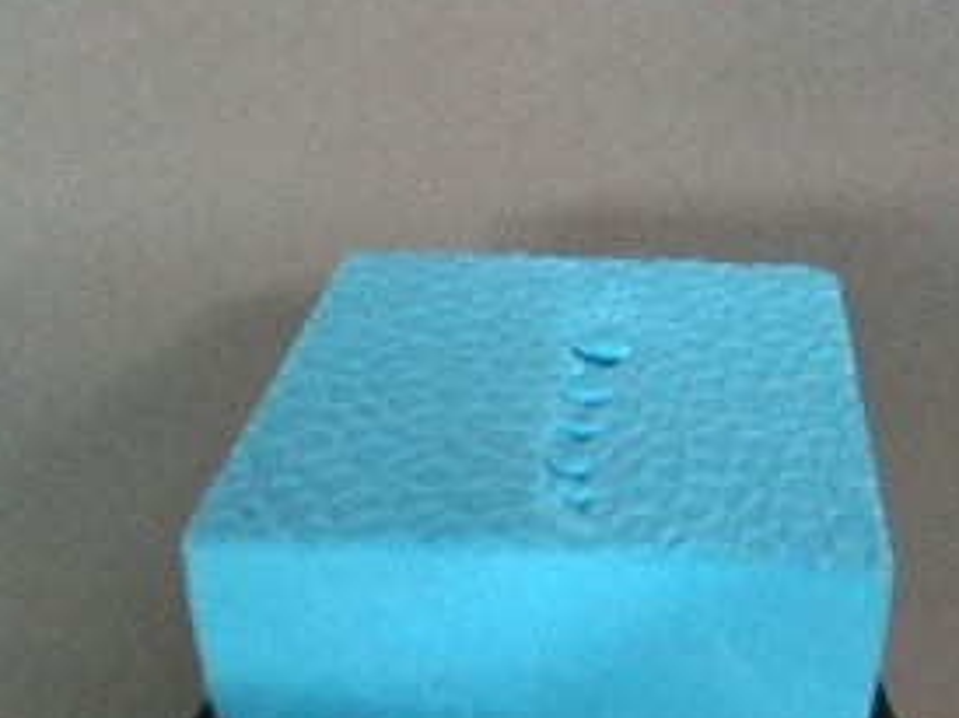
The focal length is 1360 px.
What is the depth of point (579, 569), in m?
0.11
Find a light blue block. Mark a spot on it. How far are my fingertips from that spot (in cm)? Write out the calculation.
Where the fingertips would meet: pixel (566, 706), depth ≈ 16.4 cm
Light blue block: pixel (537, 548), depth ≈ 10.9 cm
Ahead = object depth - fingertip depth = 10.9 - 16.4 = -5.5 cm
Right of the fingertips ≈ 0.1 cm
Down from the fingertips ≈ -3.4 cm
Total distance = √(ahead² + right² + down²) = √((-5.5)² + 0.1² + (-3.4)²) = 6.5 cm
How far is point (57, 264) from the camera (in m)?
0.19
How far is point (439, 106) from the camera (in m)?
0.20
